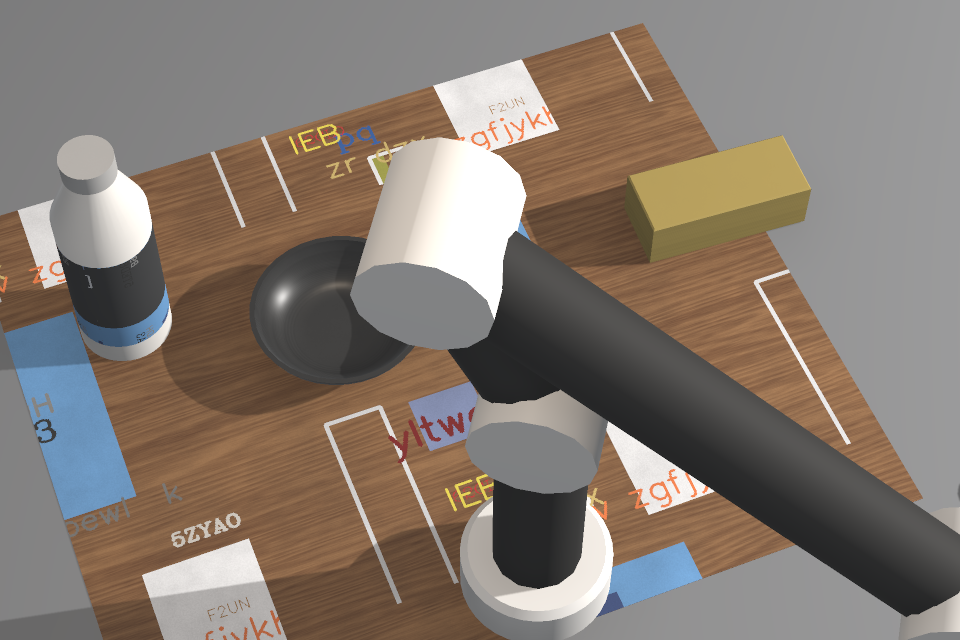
1. Can you estimate how long the block at (716, 198) is?
0.3 ft.
2. How far away from the viewer does the bowl at (320, 316) sit?
4.0 ft.
3. Estimate depth: the block at (716, 198).
4.0 ft.
4. Camera distance of the bottle at (109, 253)?
3.7 ft.
